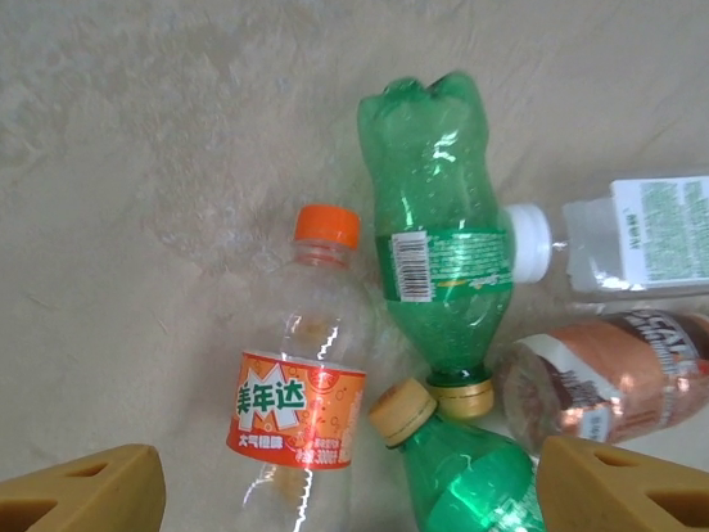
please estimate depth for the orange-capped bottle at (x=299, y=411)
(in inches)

7.9

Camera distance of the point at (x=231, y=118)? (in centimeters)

27.8

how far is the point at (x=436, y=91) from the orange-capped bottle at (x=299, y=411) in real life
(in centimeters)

15.2

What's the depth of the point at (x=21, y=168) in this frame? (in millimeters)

263

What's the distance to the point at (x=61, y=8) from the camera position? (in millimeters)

278

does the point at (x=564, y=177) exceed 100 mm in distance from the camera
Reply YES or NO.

YES.

